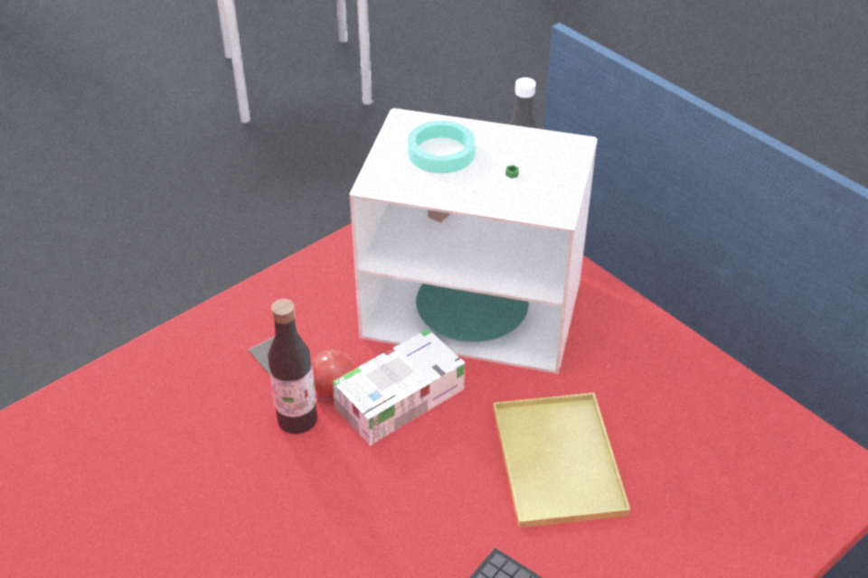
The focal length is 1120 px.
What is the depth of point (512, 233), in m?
1.741
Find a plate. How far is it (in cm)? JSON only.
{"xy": [468, 313], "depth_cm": 180.9}
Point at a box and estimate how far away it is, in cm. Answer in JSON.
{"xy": [399, 386], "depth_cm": 162.8}
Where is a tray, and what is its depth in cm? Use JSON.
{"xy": [559, 461], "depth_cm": 160.0}
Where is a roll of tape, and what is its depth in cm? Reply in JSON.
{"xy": [441, 132], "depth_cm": 167.6}
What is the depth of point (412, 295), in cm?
184.6
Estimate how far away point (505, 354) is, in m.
1.749
